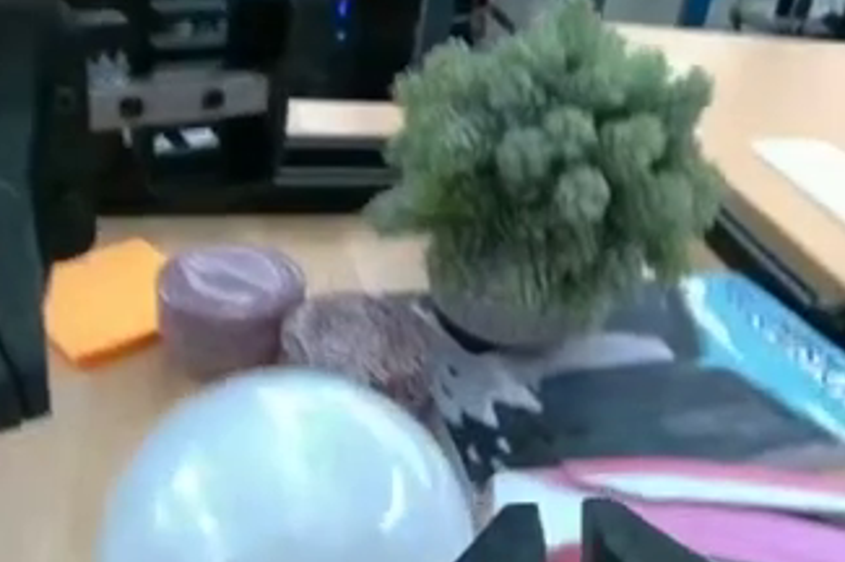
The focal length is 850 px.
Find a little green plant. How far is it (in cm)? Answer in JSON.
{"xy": [552, 133], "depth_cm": 30.6}
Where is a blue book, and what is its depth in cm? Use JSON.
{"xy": [786, 368], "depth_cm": 41.5}
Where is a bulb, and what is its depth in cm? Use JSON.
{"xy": [282, 539], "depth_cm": 11.5}
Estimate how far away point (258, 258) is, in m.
0.370
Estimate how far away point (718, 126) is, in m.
0.752
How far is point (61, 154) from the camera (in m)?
0.175
